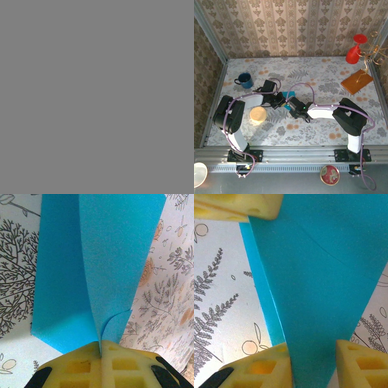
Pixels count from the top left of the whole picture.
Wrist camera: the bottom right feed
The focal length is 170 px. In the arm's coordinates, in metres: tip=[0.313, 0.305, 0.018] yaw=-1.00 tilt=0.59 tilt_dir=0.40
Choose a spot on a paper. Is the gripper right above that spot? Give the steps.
Paper: pixel (335, 268)
Where the gripper would land: (316, 348)
Error right in the image ≈ 0.011 m
Error up in the image ≈ 0.045 m
Image right, in the arm's axes = (cos(yaw), sin(yaw)) = (cos(-1.00), sin(-1.00)) = (0.540, -0.841)
Image up, in the arm's axes = (-sin(yaw), cos(yaw)) = (0.841, 0.540)
Move = error right × image right + error up × image up = 0.011 × (0.540, -0.841) + 0.045 × (0.841, 0.540) = (0.044, 0.015) m
Target = tip + move = (0.313, 0.305) + (0.044, 0.015) = (0.357, 0.320) m
Length of the move = √(0.044² + 0.015²) = 0.046 m
Lined up (within 0.02 m)? 0.046 ≥ 0.02, so no
